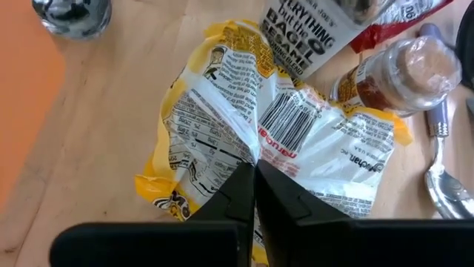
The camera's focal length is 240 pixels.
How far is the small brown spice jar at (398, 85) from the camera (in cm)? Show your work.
Physical size ≈ 3.6 cm
Edge pixels: (379, 52), (413, 112)
Size in the image = √((413 − 379)² + (112 − 52)²) = 69 px
Distance = focal length × physical size / size in the image = 240 × 3.6 / 69 = 12.5 cm
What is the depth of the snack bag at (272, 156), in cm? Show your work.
Physical size ≈ 11.2 cm
Edge pixels: (168, 91), (365, 215)
Size in the image = √((365 − 168)² + (215 − 91)²) = 233 px
Distance = focal length × physical size / size in the image = 240 × 11.2 / 233 = 11.5 cm
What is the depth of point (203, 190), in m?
0.112
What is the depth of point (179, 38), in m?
0.150
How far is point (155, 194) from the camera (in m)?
0.118
